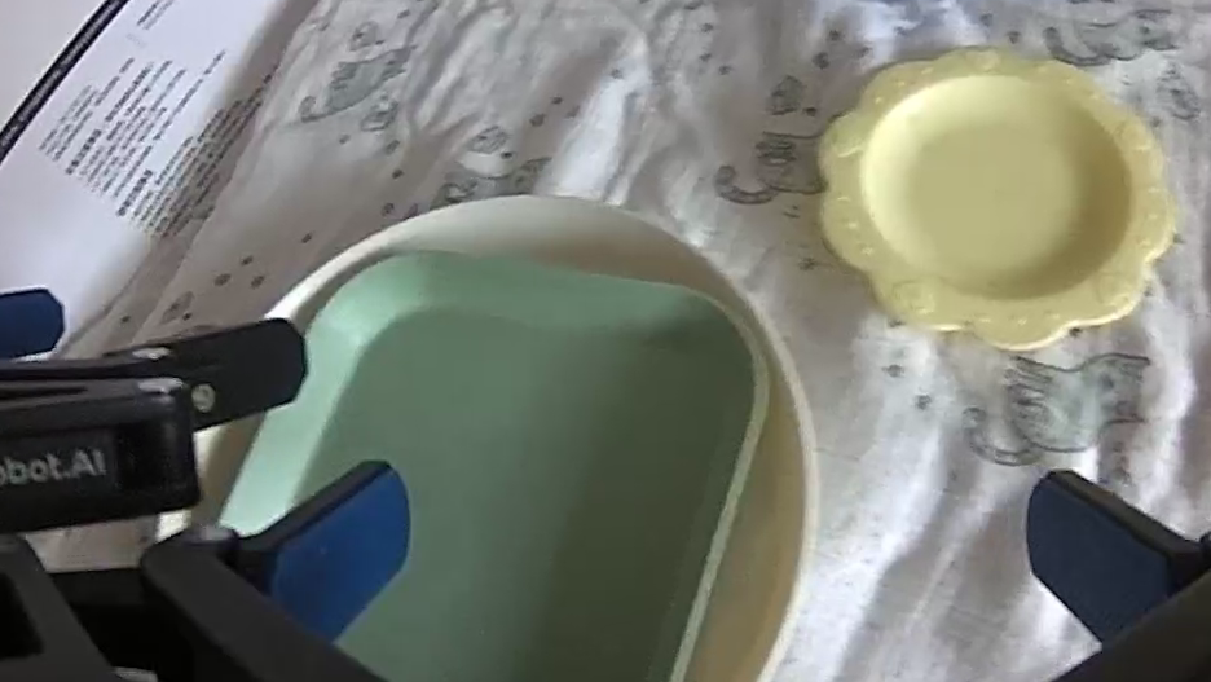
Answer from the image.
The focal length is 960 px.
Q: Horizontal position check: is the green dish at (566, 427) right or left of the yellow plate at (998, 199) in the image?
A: left
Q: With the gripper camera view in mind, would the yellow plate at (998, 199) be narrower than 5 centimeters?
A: no
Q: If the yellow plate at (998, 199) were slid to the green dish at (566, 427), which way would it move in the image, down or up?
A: down
